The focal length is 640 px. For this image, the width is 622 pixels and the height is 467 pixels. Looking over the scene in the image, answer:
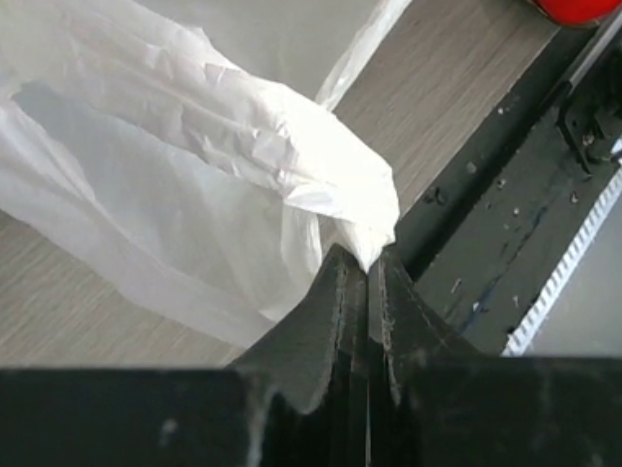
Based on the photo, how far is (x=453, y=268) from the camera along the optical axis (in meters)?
0.47

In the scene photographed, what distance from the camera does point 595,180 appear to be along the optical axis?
22.21 inches

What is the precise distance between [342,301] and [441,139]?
371 millimetres

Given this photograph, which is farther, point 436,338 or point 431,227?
point 431,227

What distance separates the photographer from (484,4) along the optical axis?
18.86 inches

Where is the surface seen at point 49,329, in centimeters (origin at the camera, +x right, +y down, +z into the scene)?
(-12.3, 4.5, 32.2)

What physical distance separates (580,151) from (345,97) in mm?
253

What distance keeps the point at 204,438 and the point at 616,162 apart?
62.6 centimetres

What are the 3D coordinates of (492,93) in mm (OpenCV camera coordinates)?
(143, -110, 490)

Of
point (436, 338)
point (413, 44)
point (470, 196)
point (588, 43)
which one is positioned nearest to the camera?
point (436, 338)

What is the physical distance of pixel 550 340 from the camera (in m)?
0.54

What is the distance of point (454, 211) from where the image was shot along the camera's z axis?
0.49m

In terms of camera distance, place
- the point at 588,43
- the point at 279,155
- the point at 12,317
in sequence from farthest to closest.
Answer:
the point at 588,43
the point at 12,317
the point at 279,155

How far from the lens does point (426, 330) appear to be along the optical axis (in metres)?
0.09

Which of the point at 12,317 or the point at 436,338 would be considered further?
the point at 12,317

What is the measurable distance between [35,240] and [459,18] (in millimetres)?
327

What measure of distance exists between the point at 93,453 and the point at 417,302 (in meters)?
0.08

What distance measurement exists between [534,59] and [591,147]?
9.8 centimetres

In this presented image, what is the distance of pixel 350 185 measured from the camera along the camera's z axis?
14.4 centimetres

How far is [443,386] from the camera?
35 millimetres

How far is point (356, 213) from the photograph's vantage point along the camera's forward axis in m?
0.14

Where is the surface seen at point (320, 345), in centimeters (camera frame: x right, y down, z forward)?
(0.2, 1.5, 9.0)
